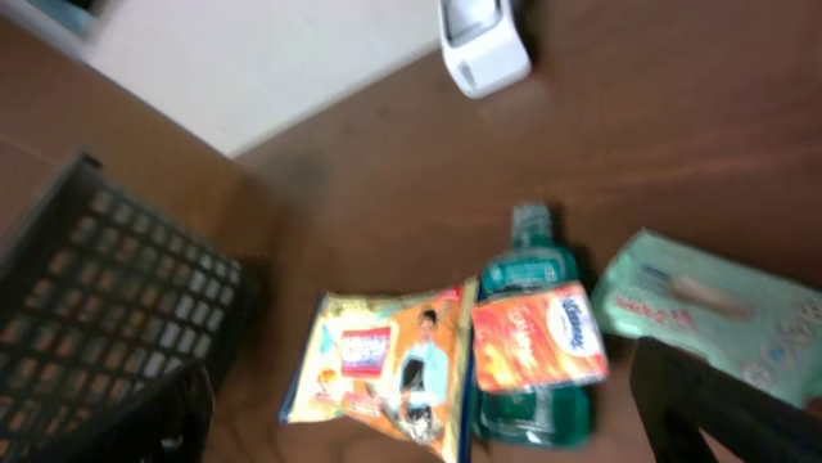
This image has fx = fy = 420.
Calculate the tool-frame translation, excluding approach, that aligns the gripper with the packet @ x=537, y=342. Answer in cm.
Move the gripper 7.5 centimetres right and 9.0 centimetres down.
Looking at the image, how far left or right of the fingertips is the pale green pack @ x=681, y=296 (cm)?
That's 15.3 centimetres right.
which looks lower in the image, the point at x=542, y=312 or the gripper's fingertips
The gripper's fingertips are lower in the image.
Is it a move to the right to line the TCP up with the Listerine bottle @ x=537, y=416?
Yes
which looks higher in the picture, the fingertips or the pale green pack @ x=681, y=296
In the picture, the pale green pack @ x=681, y=296 appears higher than the fingertips.
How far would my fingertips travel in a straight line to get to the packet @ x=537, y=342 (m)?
Looks like 0.170 metres.
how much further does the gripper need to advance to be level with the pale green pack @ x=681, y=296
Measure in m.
Something like 0.125 metres.
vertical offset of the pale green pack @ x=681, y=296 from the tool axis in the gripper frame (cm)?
You'd move 5.9 centimetres down.
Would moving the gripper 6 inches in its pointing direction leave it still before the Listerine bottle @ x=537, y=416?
No
